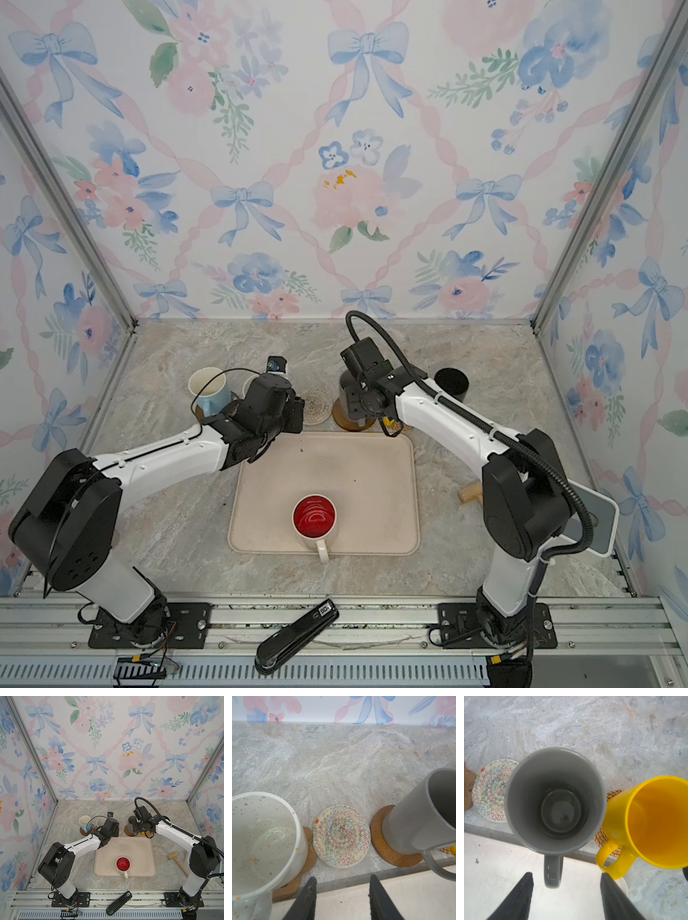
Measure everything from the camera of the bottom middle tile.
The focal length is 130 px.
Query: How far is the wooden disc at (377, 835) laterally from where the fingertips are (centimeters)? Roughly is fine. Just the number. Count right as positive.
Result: 7
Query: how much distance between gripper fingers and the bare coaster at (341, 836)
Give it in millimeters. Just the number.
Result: 127
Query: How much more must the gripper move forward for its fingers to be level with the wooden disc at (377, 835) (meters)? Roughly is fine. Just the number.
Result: 0.12
